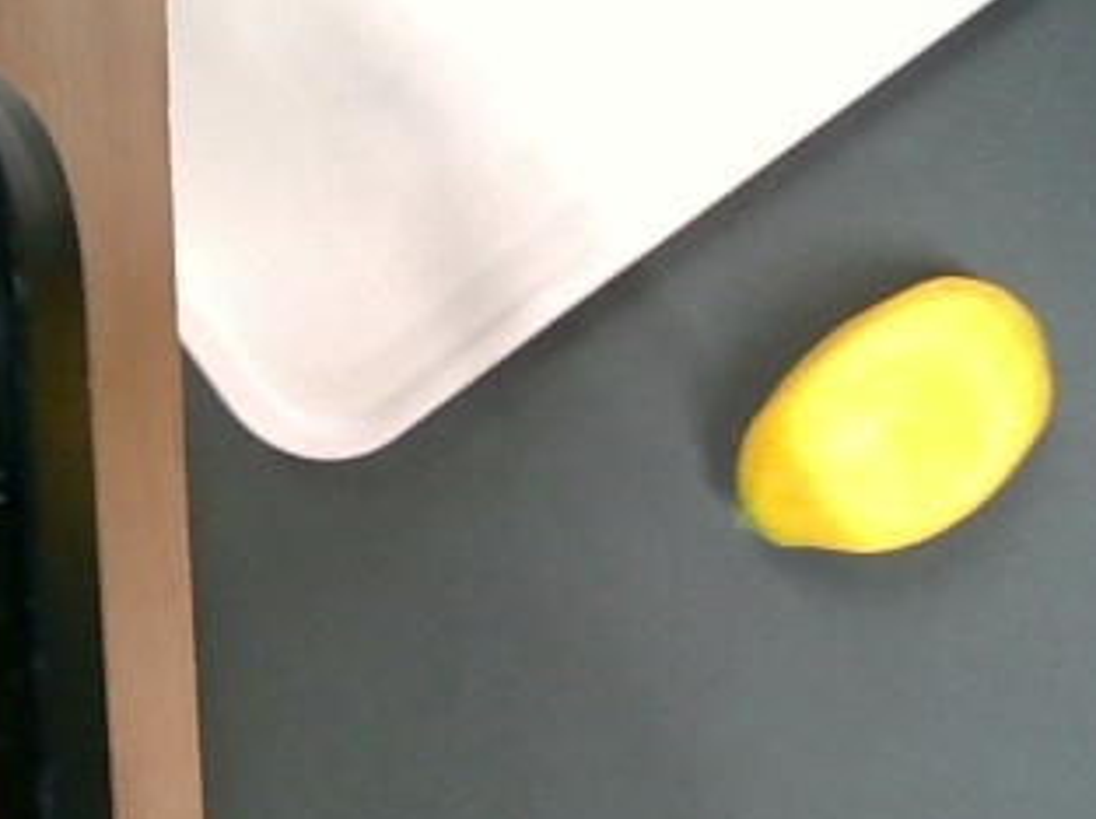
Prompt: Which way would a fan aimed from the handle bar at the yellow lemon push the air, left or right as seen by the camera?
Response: right

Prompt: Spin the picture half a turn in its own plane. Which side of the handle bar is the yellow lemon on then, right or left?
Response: left

